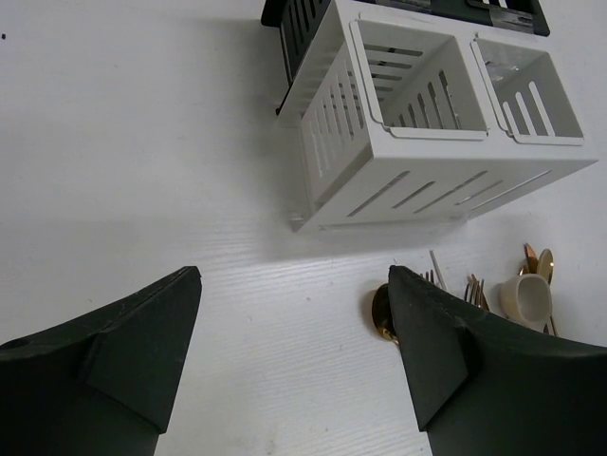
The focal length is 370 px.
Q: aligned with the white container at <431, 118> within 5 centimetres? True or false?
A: false
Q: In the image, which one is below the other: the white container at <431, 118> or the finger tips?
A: the finger tips
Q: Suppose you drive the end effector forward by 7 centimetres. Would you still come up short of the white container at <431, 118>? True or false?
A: true
